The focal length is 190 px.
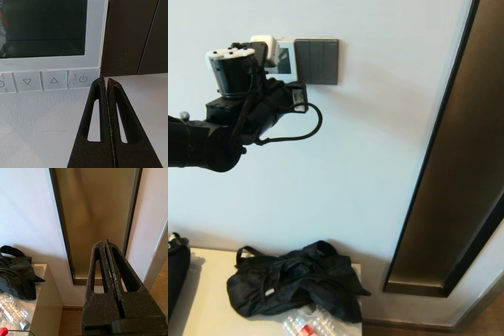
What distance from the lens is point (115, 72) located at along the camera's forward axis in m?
0.13

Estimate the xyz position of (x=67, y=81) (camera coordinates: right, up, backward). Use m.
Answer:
(-0.010, 0.002, -0.121)

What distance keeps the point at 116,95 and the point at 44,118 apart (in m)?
0.07

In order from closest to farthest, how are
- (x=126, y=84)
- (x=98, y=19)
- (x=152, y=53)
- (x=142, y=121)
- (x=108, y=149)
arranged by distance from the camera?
(x=108, y=149)
(x=98, y=19)
(x=152, y=53)
(x=126, y=84)
(x=142, y=121)

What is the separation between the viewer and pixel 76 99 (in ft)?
0.51

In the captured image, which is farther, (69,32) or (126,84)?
(126,84)

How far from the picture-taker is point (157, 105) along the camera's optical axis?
0.18 m

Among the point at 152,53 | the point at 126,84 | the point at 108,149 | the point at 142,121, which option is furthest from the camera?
the point at 142,121

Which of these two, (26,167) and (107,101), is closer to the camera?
(107,101)

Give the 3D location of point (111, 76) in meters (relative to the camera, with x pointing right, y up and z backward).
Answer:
(0.021, 0.005, -0.146)

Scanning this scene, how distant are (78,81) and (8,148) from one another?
106 mm

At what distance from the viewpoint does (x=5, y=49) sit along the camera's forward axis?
0.338ft

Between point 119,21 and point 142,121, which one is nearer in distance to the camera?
point 119,21

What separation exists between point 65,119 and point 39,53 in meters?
0.08

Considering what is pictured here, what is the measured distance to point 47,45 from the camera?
4.15 inches

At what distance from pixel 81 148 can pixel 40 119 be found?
0.09m

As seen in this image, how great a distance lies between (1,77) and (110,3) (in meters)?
0.07

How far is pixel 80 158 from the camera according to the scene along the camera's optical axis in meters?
0.07

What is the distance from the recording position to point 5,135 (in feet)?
0.55

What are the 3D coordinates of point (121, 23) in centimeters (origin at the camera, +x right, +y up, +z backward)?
(2.2, 3.4, -11.0)

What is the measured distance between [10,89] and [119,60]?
0.234 feet

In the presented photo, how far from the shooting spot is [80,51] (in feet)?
0.36

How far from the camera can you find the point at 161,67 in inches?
5.43
